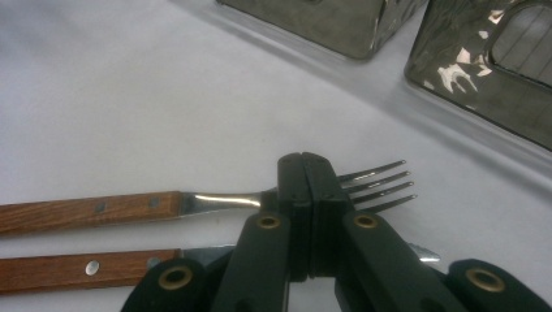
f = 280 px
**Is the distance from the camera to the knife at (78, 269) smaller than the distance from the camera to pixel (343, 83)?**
yes

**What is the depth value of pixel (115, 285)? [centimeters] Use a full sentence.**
The estimated depth of pixel (115, 285) from the camera is 11.9 cm.

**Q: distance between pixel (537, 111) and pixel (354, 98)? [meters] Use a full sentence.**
The actual distance between pixel (537, 111) and pixel (354, 98) is close to 0.085 m.

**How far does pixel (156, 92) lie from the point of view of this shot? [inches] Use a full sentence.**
Pixel (156, 92) lies at roughly 7.5 in from the camera.

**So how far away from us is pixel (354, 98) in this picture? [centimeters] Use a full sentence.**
Pixel (354, 98) sits 17.1 cm from the camera.

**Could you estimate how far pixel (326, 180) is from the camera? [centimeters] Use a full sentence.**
The distance between the lens and pixel (326, 180) is 8.6 cm.

